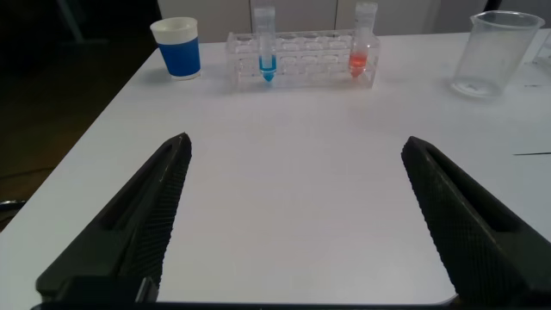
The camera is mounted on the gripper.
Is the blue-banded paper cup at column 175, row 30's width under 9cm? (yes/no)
Yes.
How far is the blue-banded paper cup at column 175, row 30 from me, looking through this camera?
Roughly 44.1cm.
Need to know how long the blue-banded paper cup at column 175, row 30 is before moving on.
Roughly 10.5cm.
